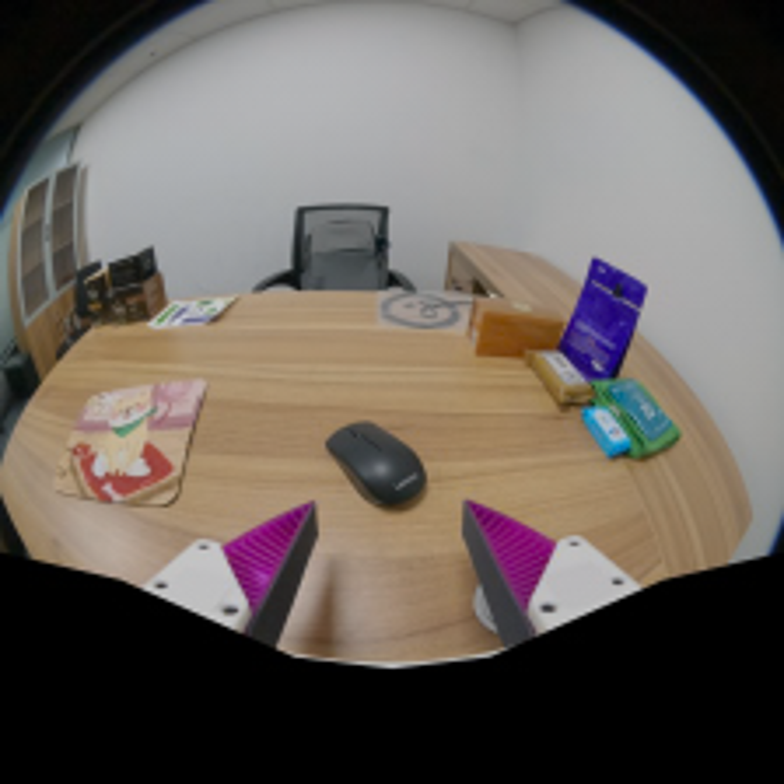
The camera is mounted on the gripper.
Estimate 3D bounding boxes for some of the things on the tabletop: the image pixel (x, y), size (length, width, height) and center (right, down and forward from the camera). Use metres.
1. black computer mouse: [383, 470], [0.095, 0.056, 0.032], [-0.015, 0.067, 0.280] m

